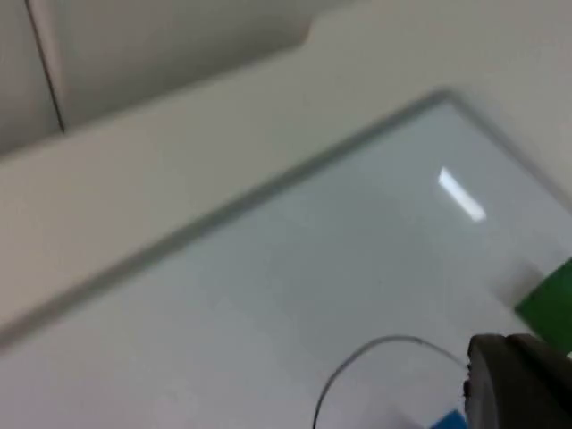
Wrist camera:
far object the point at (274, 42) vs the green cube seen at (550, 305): the point at (274, 42)
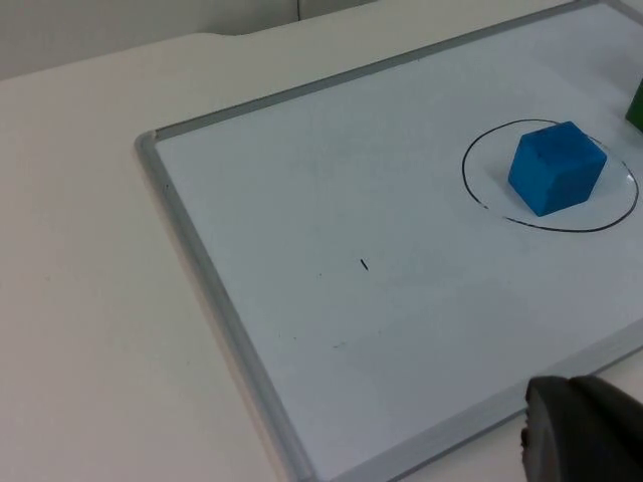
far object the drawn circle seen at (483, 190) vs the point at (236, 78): the point at (236, 78)
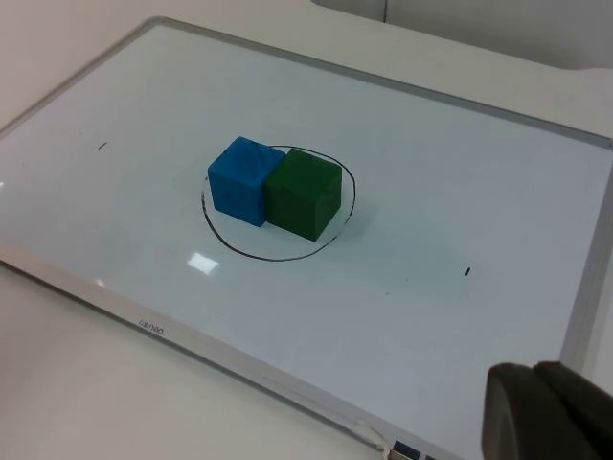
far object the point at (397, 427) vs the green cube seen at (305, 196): the green cube seen at (305, 196)
